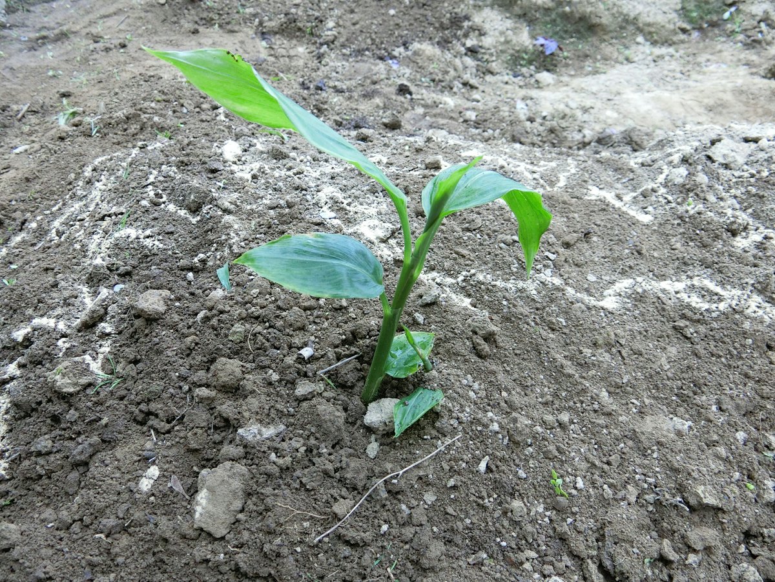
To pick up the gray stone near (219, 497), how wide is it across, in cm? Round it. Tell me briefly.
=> 4 cm
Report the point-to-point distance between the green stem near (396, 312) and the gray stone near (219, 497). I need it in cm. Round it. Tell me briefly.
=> Just about 20 cm.
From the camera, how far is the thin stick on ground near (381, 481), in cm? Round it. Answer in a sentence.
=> The thin stick on ground near (381, 481) sits about 48 cm away.
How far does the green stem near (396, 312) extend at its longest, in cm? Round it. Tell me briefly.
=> 14 cm.
